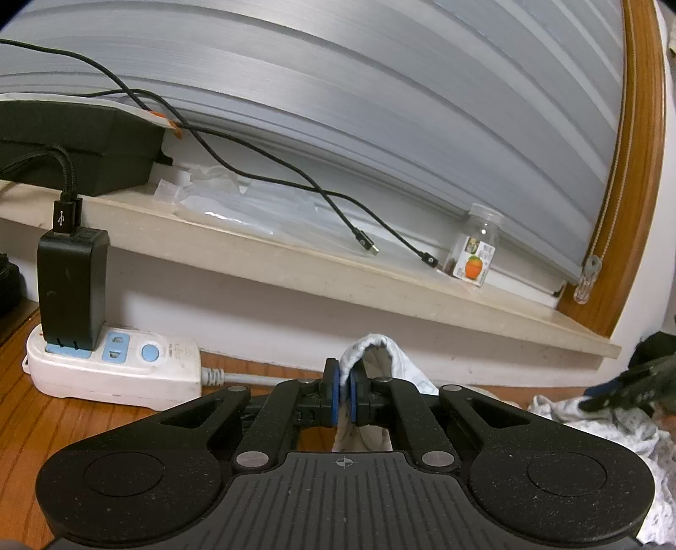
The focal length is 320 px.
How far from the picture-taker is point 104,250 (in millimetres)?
144

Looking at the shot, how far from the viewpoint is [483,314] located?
25.5 centimetres

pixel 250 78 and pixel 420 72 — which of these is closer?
pixel 250 78

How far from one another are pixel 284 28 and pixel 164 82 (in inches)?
4.73

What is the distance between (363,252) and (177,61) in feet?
0.799

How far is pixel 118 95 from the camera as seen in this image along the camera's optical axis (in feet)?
0.628

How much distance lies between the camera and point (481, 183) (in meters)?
0.336

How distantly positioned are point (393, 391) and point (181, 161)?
0.902 feet

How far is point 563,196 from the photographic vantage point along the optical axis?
0.384m

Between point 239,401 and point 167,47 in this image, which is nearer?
point 239,401

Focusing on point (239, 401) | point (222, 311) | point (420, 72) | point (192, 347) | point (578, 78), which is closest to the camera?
point (239, 401)

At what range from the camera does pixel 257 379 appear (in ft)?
0.727

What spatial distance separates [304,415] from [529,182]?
16.14 inches

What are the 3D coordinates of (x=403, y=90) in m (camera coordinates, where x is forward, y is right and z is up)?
(0.276, 0.063, 0.190)

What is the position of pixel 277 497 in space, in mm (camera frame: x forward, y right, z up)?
(46, -11, -38)

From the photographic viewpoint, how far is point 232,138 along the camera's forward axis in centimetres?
24.4

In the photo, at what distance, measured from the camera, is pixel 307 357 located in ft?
0.875

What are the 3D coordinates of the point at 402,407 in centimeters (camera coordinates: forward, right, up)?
(8.0, 1.7, -3.4)

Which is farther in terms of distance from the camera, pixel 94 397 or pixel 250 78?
pixel 250 78

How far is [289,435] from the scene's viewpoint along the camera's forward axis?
0.231 feet

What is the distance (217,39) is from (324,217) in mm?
201

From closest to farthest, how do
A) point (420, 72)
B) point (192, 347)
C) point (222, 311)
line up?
point (192, 347) < point (222, 311) < point (420, 72)

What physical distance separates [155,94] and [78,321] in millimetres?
206
